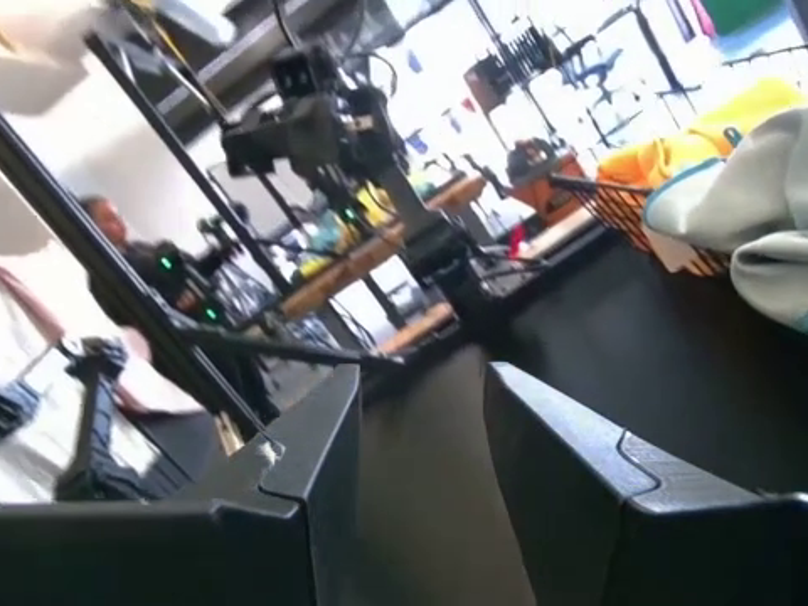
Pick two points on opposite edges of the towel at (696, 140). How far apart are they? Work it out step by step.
Real size ~ 17.7 cm
Edges: (614, 182), (797, 90)
Size in pixels = sqrt((797 - 614)**2 + (182 - 90)**2) = 205 px
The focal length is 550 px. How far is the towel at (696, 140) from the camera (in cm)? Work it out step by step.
Depth = focal length * real size / size in pixels = 550 * 17.7 / 205 = 47.5 cm
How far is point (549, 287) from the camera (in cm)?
72.0
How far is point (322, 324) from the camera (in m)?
1.839
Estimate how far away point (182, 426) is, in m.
3.505
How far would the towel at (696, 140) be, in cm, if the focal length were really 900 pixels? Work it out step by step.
Depth = focal length * real size / size in pixels = 900 * 17.7 / 205 = 77.7 cm
